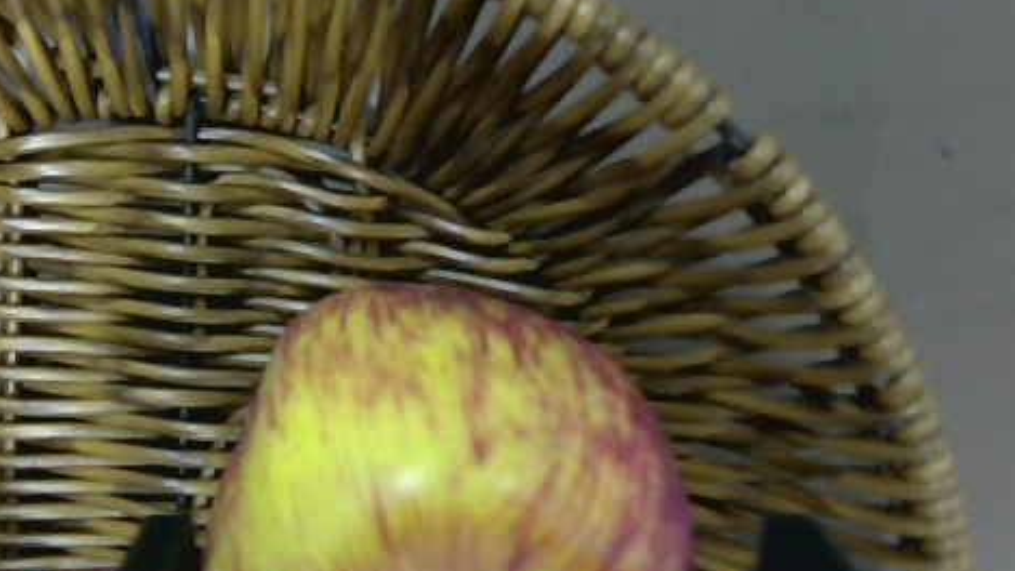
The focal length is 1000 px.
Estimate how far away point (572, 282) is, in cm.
17.6
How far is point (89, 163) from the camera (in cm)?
17.2
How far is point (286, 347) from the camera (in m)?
0.132
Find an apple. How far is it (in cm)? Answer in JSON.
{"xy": [449, 537], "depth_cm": 11.1}
